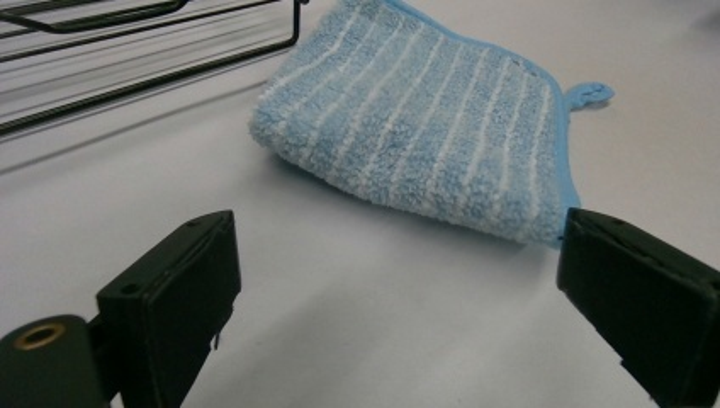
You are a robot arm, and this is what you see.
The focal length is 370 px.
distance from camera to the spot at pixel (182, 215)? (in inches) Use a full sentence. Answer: Along the camera's viewing axis, the spot at pixel (182, 215) is 6.1 inches out.
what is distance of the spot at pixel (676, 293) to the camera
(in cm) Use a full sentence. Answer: Looking through the camera, the spot at pixel (676, 293) is about 6.2 centimetres away.
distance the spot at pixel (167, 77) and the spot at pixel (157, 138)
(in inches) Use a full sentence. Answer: The distance separating the spot at pixel (167, 77) and the spot at pixel (157, 138) is roughly 1.9 inches.
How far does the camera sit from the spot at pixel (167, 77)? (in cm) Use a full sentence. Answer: The depth of the spot at pixel (167, 77) is 20.6 centimetres.
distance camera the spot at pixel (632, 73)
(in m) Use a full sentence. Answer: The spot at pixel (632, 73) has a depth from the camera of 0.270 metres.
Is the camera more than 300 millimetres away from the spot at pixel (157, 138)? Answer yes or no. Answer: no
